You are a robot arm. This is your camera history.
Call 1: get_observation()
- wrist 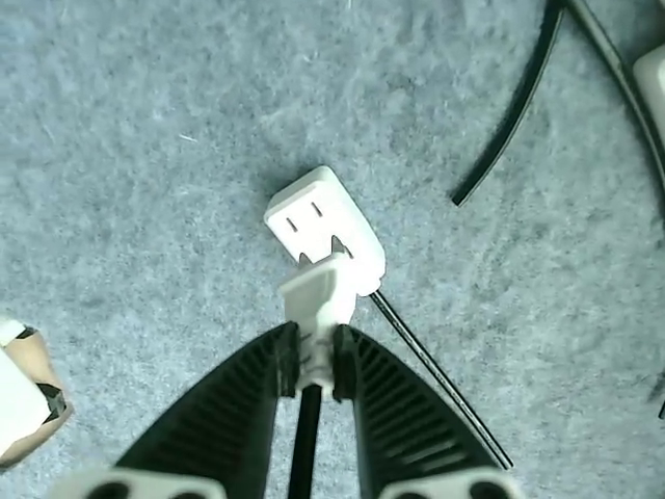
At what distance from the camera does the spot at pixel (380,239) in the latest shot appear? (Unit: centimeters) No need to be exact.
The distance between the lens and the spot at pixel (380,239) in the latest shot is 20 cm.
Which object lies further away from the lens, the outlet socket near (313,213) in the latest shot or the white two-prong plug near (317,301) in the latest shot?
Checking the outlet socket near (313,213) in the latest shot against the white two-prong plug near (317,301) in the latest shot, the farther from the camera turns out to be the outlet socket.
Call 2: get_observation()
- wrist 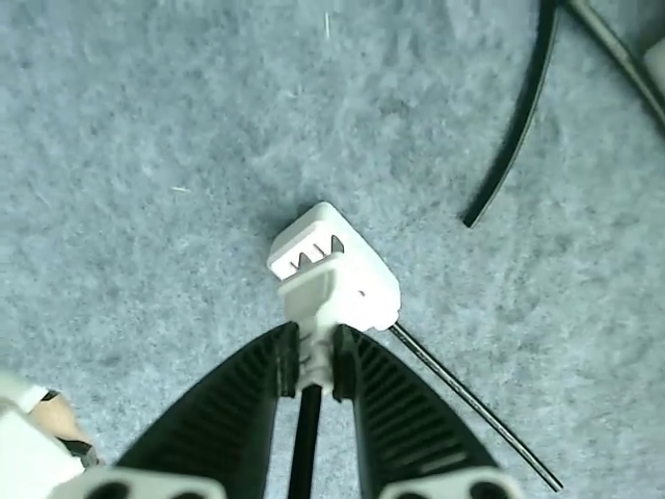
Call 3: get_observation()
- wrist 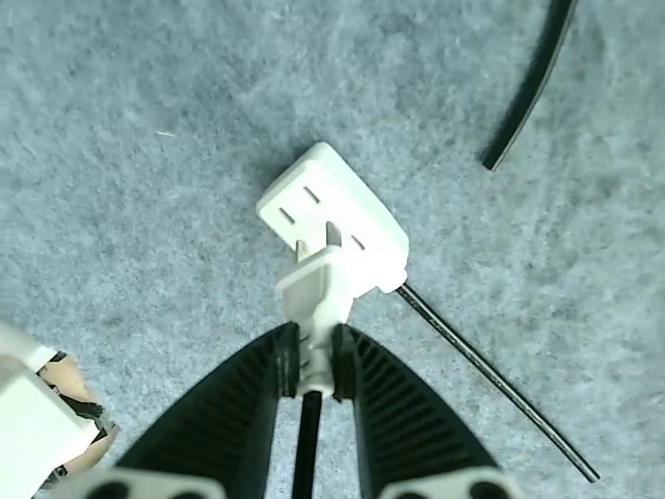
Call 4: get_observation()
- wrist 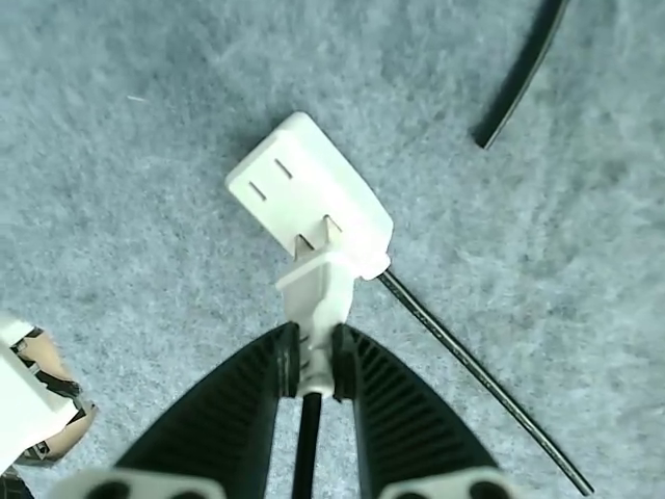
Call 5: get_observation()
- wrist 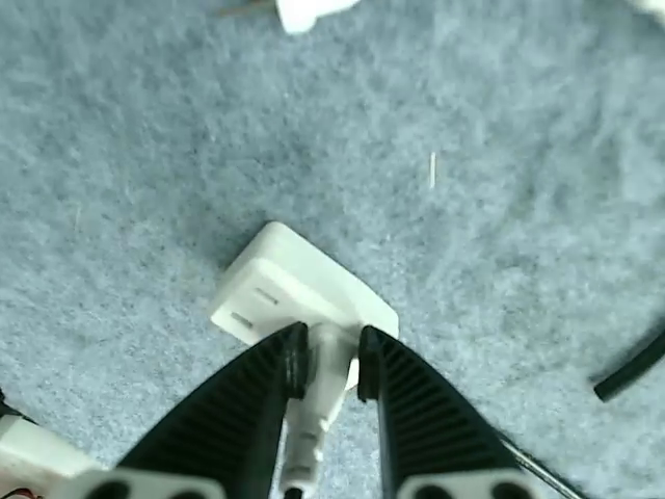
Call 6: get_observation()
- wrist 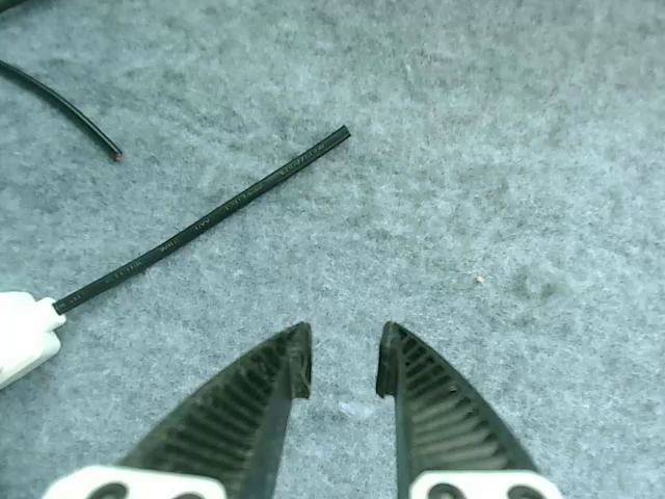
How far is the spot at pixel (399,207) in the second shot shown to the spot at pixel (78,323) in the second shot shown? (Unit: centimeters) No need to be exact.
The direct distance between the spot at pixel (399,207) in the second shot shown and the spot at pixel (78,323) in the second shot shown works out to 15 cm.
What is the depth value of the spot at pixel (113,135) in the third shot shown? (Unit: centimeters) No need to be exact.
Measured from the camera, the spot at pixel (113,135) in the third shot shown is 17 cm away.
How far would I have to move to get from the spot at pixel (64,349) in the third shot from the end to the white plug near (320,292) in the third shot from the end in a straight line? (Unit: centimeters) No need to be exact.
distance from the spot at pixel (64,349) in the third shot from the end to the white plug near (320,292) in the third shot from the end is roughly 15 cm
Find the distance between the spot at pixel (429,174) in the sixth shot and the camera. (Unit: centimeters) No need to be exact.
The depth of the spot at pixel (429,174) in the sixth shot is 19 cm.
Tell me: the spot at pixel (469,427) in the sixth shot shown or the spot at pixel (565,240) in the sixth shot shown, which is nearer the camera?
Measured from the camera, the closer of the spot at pixel (469,427) in the sixth shot shown and the spot at pixel (565,240) in the sixth shot shown is the spot at pixel (469,427) in the sixth shot shown.
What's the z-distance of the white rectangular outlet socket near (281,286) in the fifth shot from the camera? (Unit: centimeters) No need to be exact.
The image puts the white rectangular outlet socket near (281,286) in the fifth shot at a depth of 12 cm.
